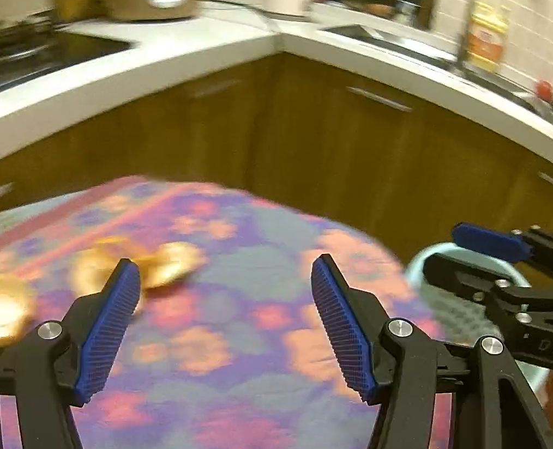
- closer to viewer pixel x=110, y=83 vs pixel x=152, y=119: pixel x=110, y=83
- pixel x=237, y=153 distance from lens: 0.814 m
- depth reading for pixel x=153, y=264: 0.264 m
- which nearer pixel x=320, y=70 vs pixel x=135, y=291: pixel x=135, y=291
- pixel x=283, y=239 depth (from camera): 0.352 m
